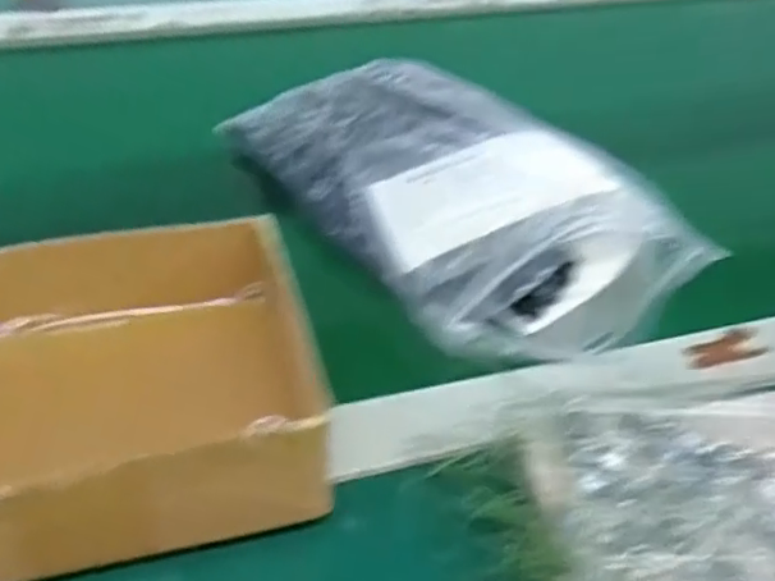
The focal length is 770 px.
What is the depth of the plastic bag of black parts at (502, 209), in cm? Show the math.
Opposite edges: (345, 70), (628, 345)
Physical size ≈ 24.3 cm
Size in the image = √((628 − 345)² + (345 − 70)²) = 395 px
Depth = focal length × physical size ÷ size in the image = 770 × 24.3 ÷ 395 = 47.4 cm
